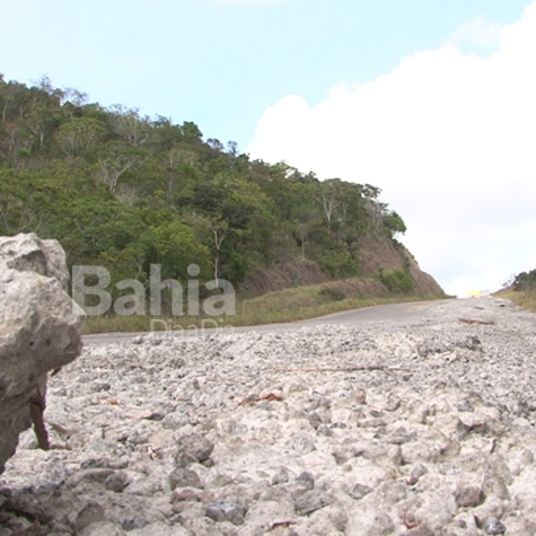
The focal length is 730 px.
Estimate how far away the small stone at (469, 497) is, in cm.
391.4
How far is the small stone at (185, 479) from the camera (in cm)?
419.9
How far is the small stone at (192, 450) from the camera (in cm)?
472.7
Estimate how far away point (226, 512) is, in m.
3.746
